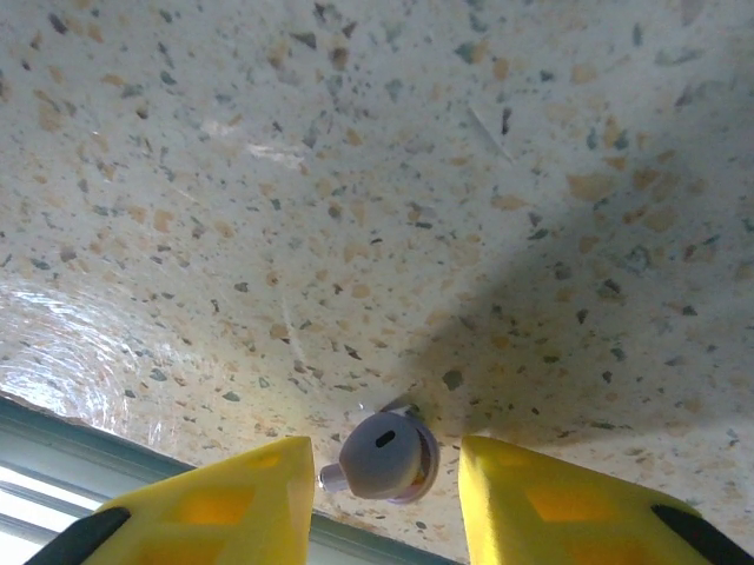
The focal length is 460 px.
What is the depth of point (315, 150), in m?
0.062
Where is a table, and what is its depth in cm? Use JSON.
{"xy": [355, 177], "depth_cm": 6.4}
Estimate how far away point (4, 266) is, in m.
0.087
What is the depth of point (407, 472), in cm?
8.2
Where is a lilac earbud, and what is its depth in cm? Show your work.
Location: (385, 452)
Edge pixels: (361, 497), (422, 420)
Apparent size = sqrt((422 - 361)**2 + (497 - 420)**2) = 98 px
Actual size ~ 1.8 cm
Distance = focal length * actual size / apparent size = 460 * 1.8 / 98 = 8.4 cm
